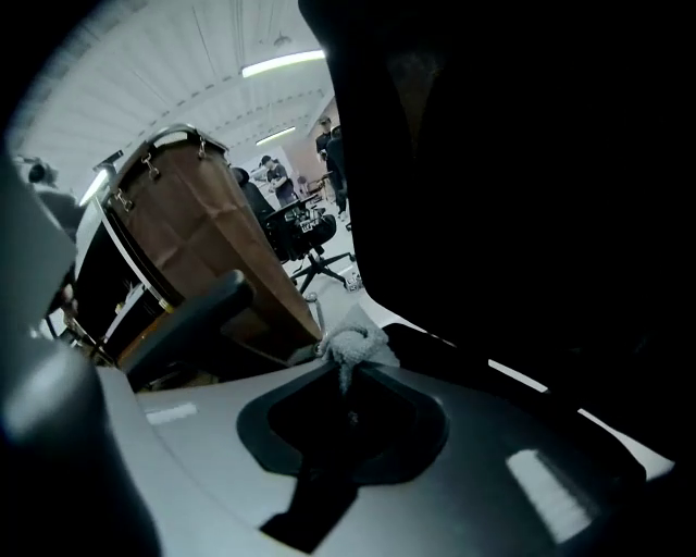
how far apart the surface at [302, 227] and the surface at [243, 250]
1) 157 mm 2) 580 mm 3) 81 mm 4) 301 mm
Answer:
2
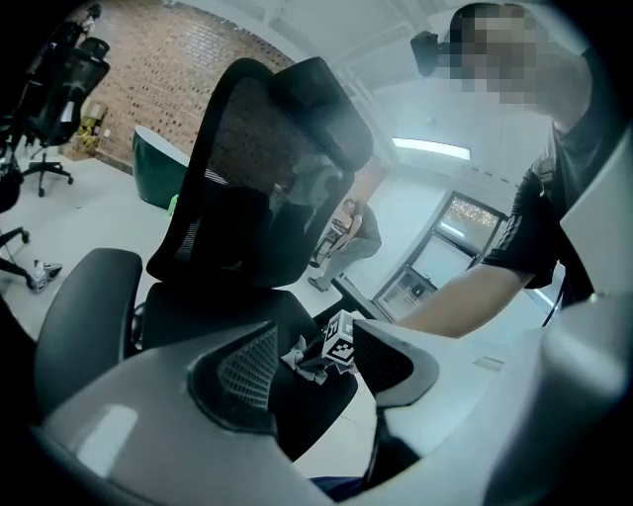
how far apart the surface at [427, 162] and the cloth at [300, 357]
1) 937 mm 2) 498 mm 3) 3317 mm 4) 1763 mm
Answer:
3
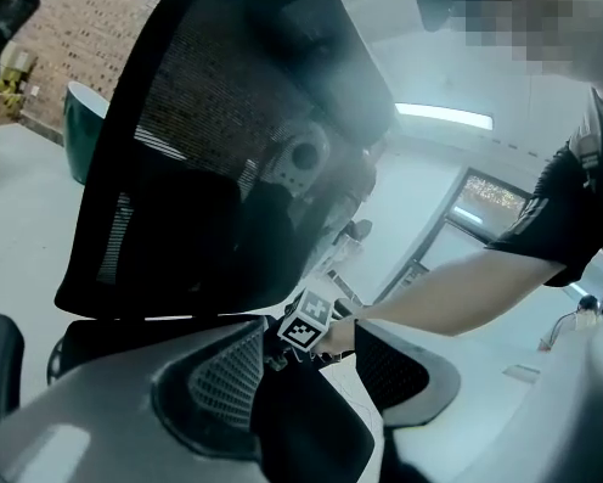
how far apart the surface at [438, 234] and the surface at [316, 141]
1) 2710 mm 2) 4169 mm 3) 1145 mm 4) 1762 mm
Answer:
1
